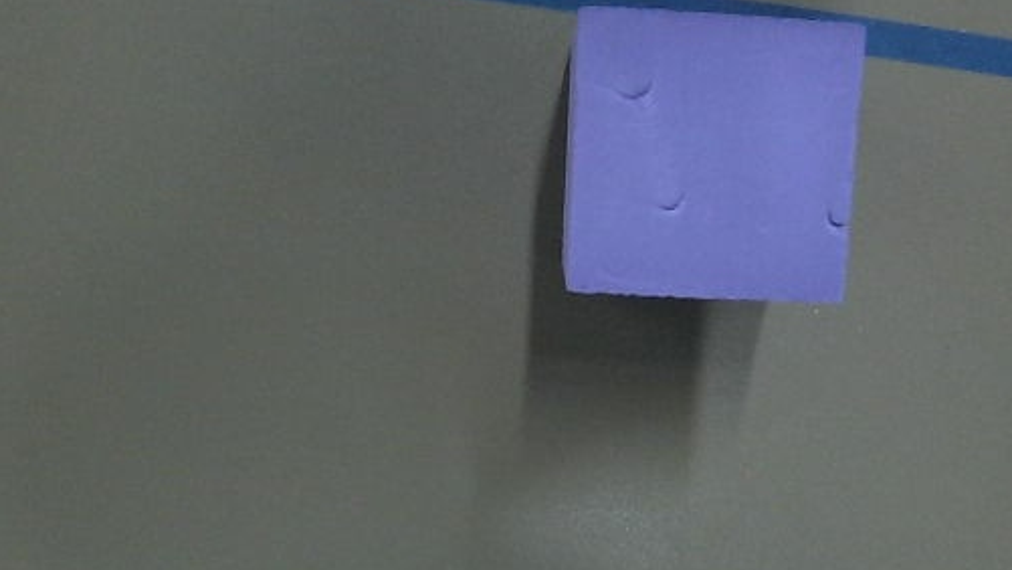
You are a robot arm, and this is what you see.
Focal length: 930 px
> Which side of the purple block located at <710, 120> would you tap to send it toward the middle of the picture, left or right? Answer in JSON.
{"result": "right"}
> Which vertical edge of the picture, right or left, is nearest to the purple block located at <710, 120>? Answer in JSON.
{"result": "right"}
